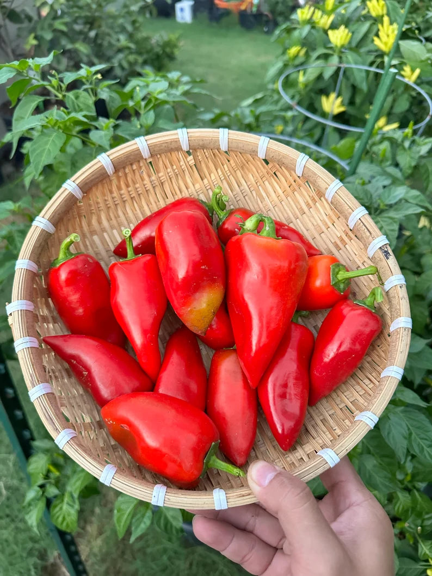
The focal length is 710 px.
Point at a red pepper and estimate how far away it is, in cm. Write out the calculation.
Pixel: (261, 292)
Edge pixels: (254, 387), (266, 216)
Size in pixels = sqrt((266 - 254)**2 + (387 - 216)**2) = 171 px
True size ~ 11.9 cm
Distance from the camera = focal length * true size / size in pixels = 710 * 11.9 / 171 = 49.4 cm
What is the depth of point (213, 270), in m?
0.49
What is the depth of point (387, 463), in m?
0.55
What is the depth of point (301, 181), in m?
0.55
